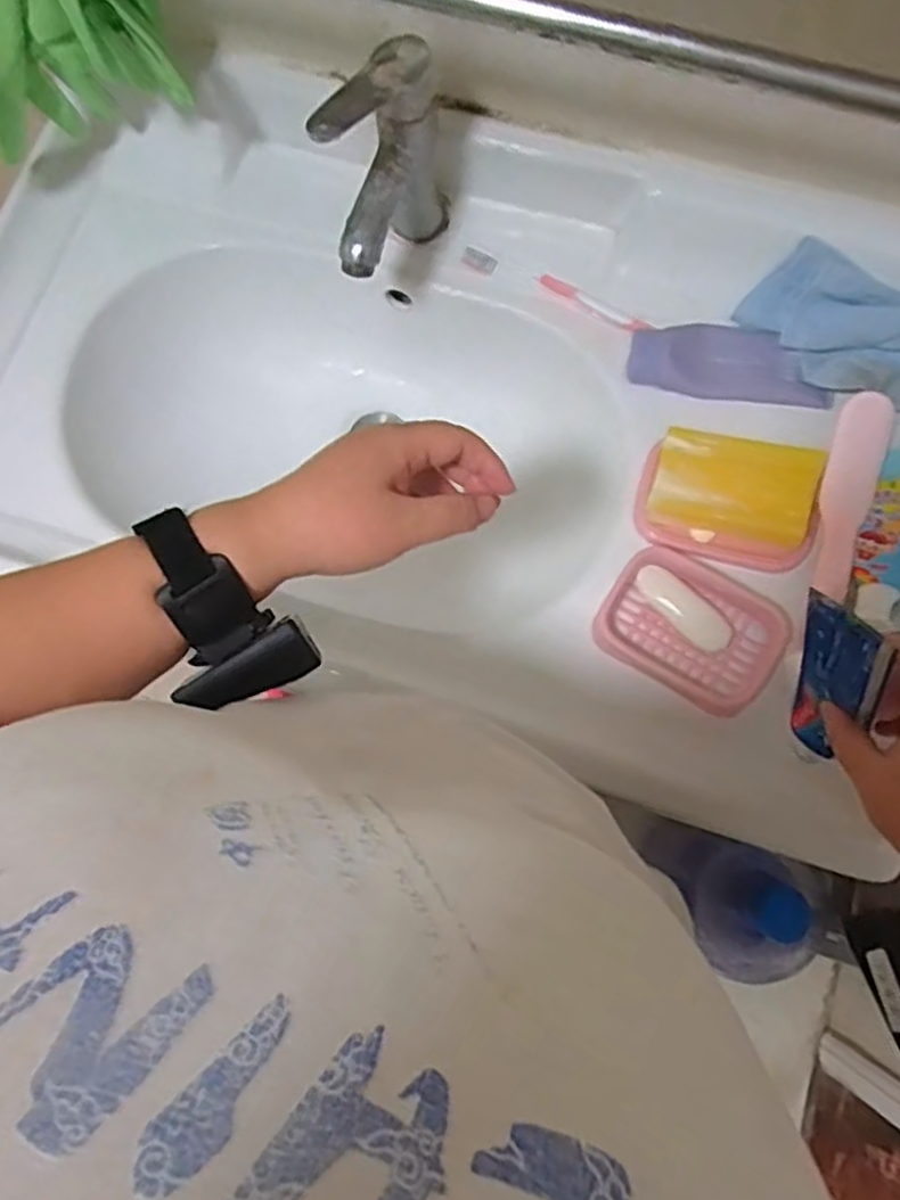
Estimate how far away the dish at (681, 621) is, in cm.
57.2
